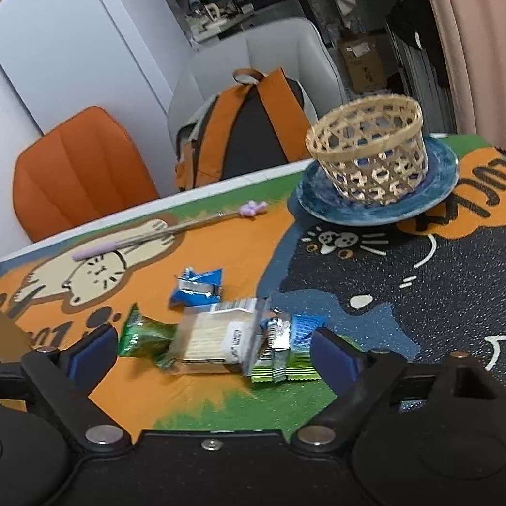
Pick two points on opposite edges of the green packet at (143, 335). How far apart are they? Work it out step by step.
True size ≈ 4.0 cm
Edge pixels: (122, 327), (169, 345)
Size in pixels = √((169 - 122)² + (345 - 327)²) = 50 px
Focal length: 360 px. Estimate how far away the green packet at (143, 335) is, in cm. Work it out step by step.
Depth = focal length · true size / size in pixels = 360 · 4.0 / 50 = 28.8 cm
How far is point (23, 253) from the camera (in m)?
0.71
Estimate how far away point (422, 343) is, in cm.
20.1
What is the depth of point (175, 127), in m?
0.90
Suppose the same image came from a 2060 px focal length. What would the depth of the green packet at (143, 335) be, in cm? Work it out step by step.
Depth = focal length · true size / size in pixels = 2060 · 4.0 / 50 = 164.8 cm
